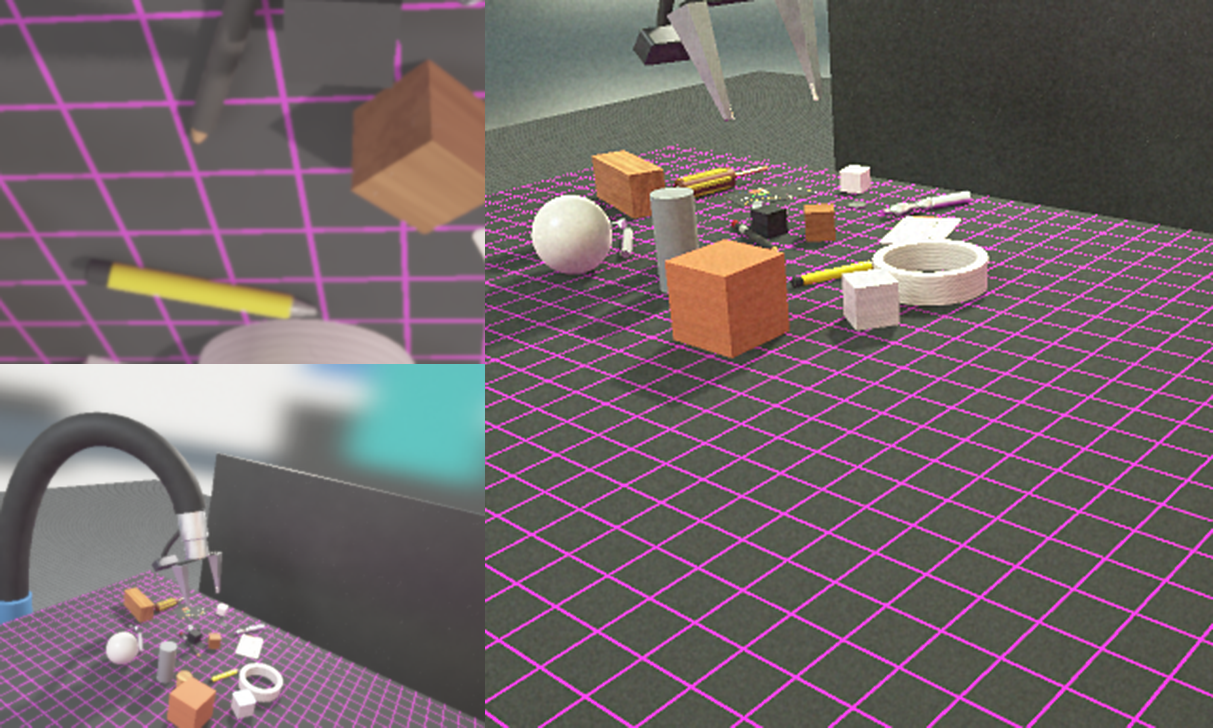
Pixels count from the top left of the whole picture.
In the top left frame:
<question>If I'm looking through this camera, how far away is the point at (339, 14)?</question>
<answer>16.7 cm</answer>
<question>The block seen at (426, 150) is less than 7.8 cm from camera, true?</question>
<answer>No</answer>
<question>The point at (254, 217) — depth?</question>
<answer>26.9 cm</answer>
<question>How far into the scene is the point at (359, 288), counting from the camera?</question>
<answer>29.7 cm</answer>
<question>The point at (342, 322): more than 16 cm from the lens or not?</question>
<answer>Yes</answer>
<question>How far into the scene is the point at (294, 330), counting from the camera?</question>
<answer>31.7 cm</answer>
